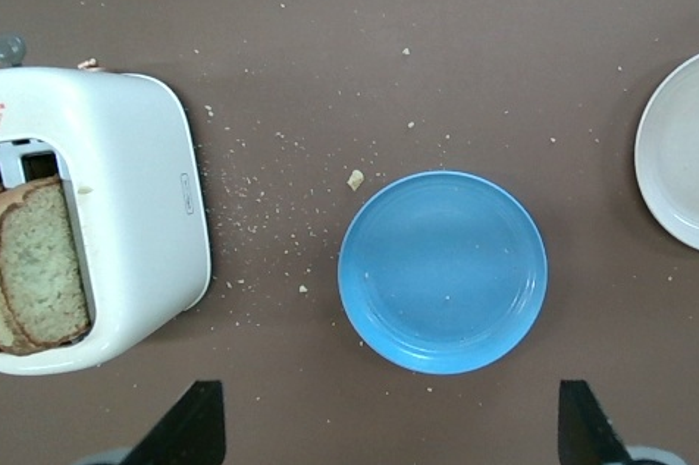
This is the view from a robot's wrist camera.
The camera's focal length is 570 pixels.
**Question:** Robot, how far forward along the gripper's pointing direction is the white toaster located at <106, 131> from your fingertips?
**Answer:** 248 millimetres.

**Question:** Does the hand have to go higher or lower in its camera image to point at the white toaster?
**Answer:** Up.

**Question:** How far laterally do the gripper fingers have to travel to be aligned with the blue plate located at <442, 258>?
**Answer:** Right by 23 millimetres.

**Question:** Along the line the hand is pointing, how far ahead of the fingertips does the bread slice located at <21, 253> lie?
**Answer:** 188 millimetres.

**Question:** Quick check: fingertips to the blue plate, along the approach axis, how far?
**Answer:** 388 millimetres.

